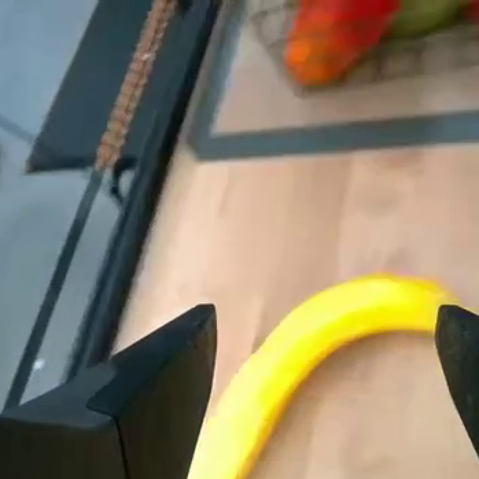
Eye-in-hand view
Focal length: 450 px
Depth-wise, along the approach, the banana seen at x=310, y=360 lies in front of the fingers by 4.3 inches.
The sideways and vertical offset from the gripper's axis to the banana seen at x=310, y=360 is 0.1 inches to the right and 3.2 inches down.
